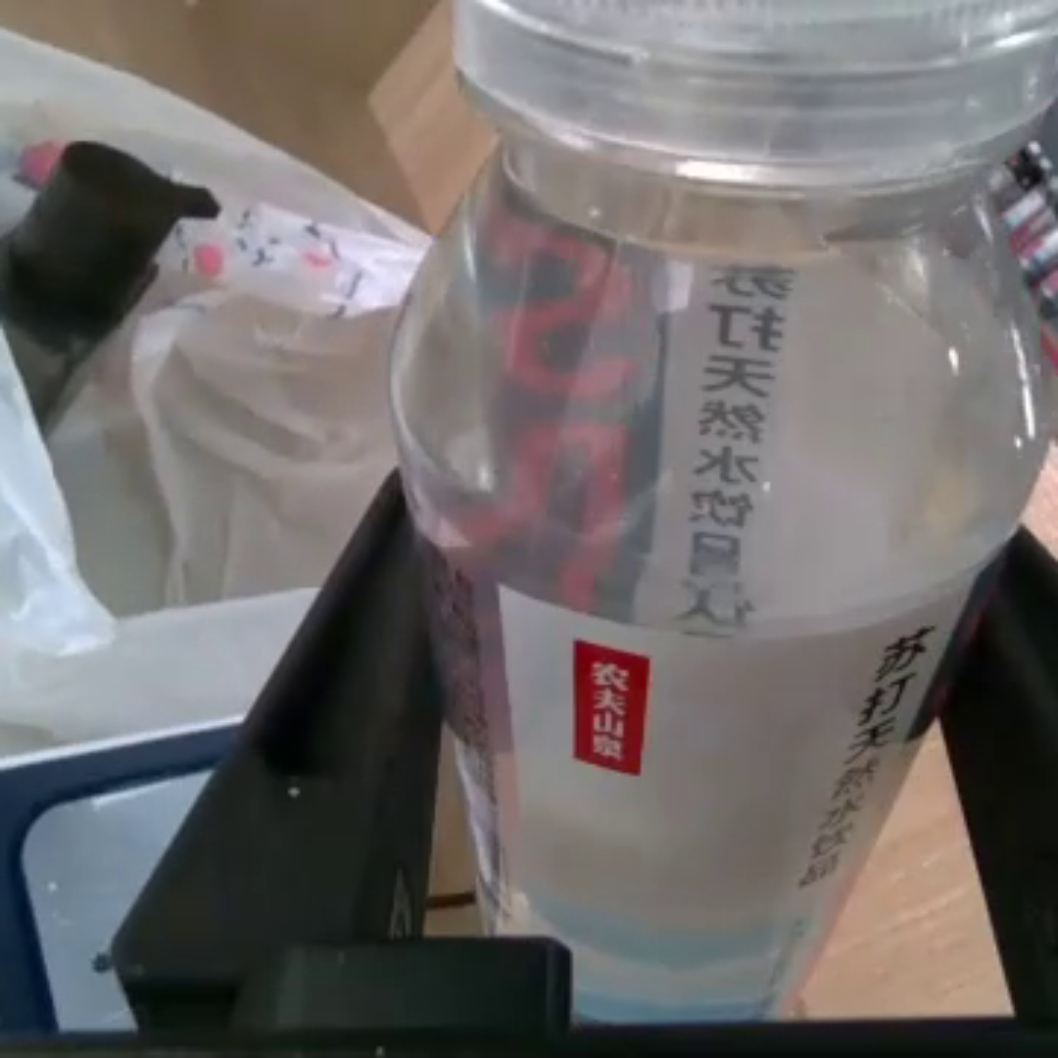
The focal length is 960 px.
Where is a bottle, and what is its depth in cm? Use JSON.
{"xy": [715, 342], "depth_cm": 7.2}
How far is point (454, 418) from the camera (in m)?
0.082
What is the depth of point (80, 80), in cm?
31.5
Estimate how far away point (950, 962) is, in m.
0.414
